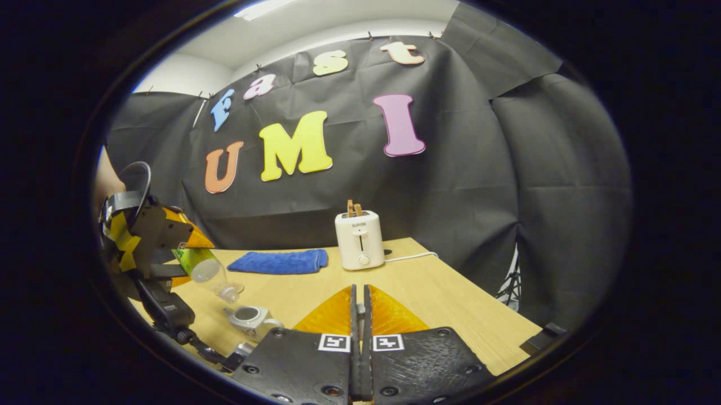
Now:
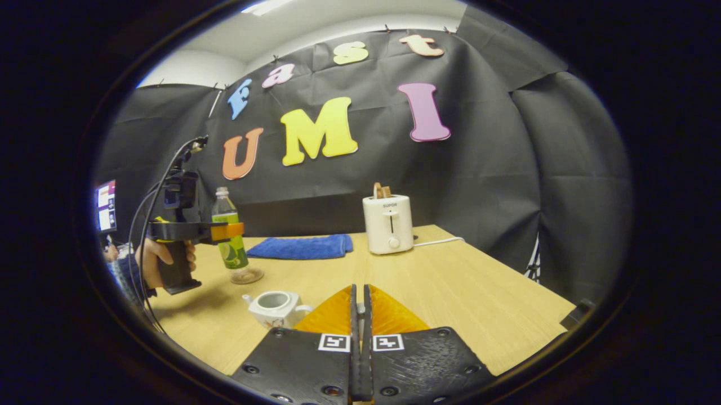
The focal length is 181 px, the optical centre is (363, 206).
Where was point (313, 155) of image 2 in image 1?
[290, 171]
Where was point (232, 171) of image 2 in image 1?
[214, 184]
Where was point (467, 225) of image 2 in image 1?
[442, 238]
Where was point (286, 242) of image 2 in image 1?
[266, 256]
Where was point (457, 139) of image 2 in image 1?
[433, 152]
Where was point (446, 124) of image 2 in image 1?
[421, 137]
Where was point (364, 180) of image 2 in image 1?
[338, 196]
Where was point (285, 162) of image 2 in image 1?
[263, 177]
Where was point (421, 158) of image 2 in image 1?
[395, 172]
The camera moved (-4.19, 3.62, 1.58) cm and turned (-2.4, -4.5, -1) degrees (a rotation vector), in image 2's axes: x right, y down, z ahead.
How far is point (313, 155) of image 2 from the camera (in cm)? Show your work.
In image 1: (290, 171)
Lens distortion: too large to triangulate
Estimated depth ≈ 71.0 cm
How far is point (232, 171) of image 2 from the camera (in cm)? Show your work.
In image 1: (214, 184)
Lens distortion: too large to triangulate
Estimated depth ≈ 79.4 cm
